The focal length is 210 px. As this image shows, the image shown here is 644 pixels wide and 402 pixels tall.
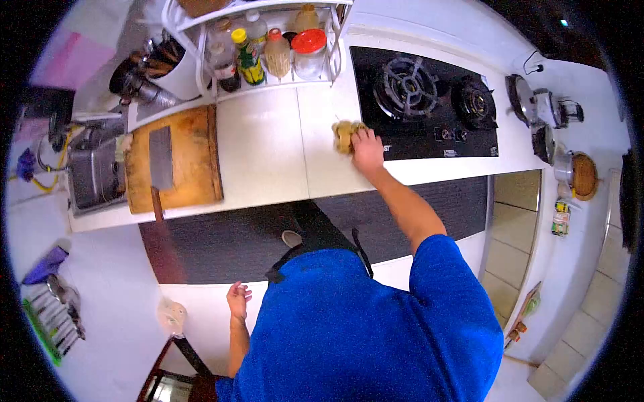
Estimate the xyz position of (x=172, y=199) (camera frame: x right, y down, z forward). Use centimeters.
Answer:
(-49.2, -0.5, 55.3)

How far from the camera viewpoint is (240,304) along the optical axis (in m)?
0.56

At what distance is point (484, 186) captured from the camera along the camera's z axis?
1.65 meters

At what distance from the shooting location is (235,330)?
1.523 feet

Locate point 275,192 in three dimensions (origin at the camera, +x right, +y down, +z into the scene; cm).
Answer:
(-14.0, -2.6, 62.4)

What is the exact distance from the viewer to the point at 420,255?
30.2 cm

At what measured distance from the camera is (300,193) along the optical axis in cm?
63.9

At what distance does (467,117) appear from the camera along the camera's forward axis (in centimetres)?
65.3

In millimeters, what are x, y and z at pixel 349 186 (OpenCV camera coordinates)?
(90, -46, 656)

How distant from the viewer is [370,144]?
0.56 meters

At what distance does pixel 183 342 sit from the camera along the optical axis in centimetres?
135.8

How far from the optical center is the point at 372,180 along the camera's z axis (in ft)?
1.75
